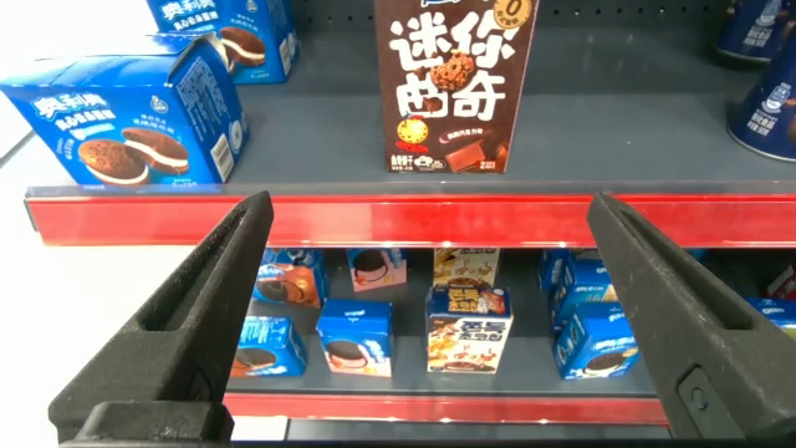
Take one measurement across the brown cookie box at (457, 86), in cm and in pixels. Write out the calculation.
Real span ≈ 8.9 cm
Edge pixels: (381, 86), (521, 86)
Span in the image = 521 − 381 = 140 px
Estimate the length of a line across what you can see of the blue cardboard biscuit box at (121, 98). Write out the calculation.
Real span ≈ 8.8 cm
Edge pixels: (111, 51), (141, 184)
Span in the image = √((141 − 111)² + (184 − 51)²) = 136 px
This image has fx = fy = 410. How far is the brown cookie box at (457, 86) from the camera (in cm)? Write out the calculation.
Depth = focal length × real span ÷ span in the image = 410 × 8.9 ÷ 140 = 26.1 cm
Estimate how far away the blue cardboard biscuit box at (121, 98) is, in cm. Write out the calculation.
Depth = focal length × real span ÷ span in the image = 410 × 8.8 ÷ 136 = 26.5 cm
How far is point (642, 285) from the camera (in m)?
0.097
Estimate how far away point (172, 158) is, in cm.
27.5
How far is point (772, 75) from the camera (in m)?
0.287
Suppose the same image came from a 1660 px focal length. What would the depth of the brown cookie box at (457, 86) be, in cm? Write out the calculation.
Depth = focal length × real span ÷ span in the image = 1660 × 8.9 ÷ 140 = 105.5 cm
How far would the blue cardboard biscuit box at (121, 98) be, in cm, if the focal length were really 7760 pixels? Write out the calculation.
Depth = focal length × real span ÷ span in the image = 7760 × 8.8 ÷ 136 = 502.1 cm
